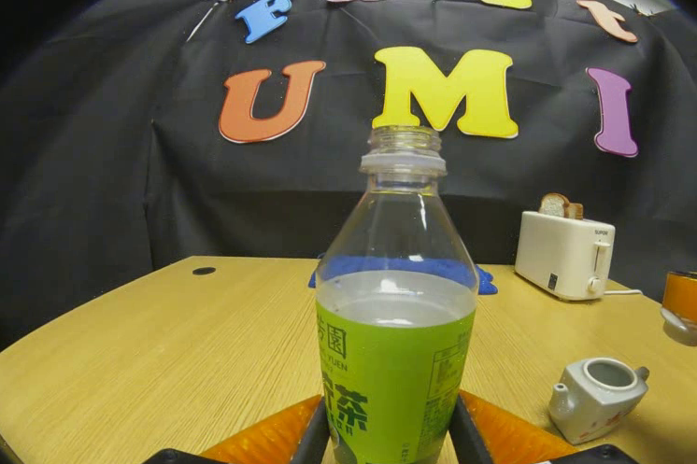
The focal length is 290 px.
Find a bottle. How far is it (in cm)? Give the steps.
Position in the image: (397, 278)
Endpoints: (317, 314), (474, 314)
Span in the image = 474 - 317 = 157 px
True span ≈ 5.4 cm
Depth = focal length × true span / span in the image = 290 × 5.4 / 157 = 10.0 cm
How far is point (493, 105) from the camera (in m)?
0.533
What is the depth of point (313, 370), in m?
0.255
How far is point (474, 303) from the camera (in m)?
0.103
